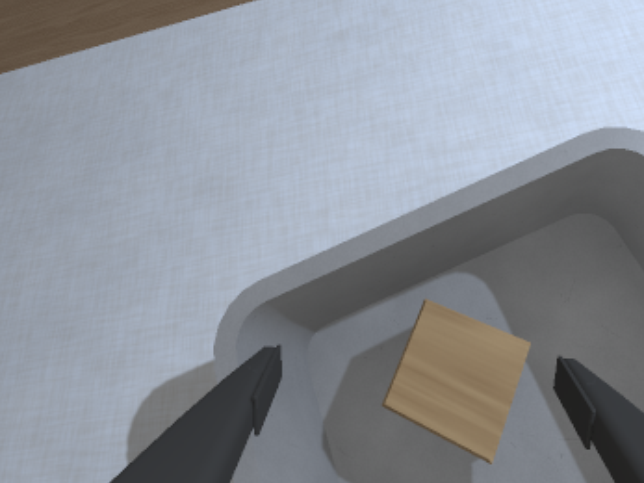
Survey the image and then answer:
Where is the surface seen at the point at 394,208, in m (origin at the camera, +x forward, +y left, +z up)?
(0.201, -0.035, 0.016)

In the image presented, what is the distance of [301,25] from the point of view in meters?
0.258

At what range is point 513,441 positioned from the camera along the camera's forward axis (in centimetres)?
15.6

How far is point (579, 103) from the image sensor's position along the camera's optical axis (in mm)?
181

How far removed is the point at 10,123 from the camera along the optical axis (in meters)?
0.319

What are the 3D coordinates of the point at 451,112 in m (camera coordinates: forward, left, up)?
(0.204, -0.065, 0.064)

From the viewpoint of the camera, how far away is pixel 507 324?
166 mm

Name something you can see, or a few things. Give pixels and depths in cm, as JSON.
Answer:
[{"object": "block", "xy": [457, 379], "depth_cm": 13.6}]

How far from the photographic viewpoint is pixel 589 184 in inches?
5.54

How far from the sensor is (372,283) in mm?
164

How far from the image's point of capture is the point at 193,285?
0.228 m
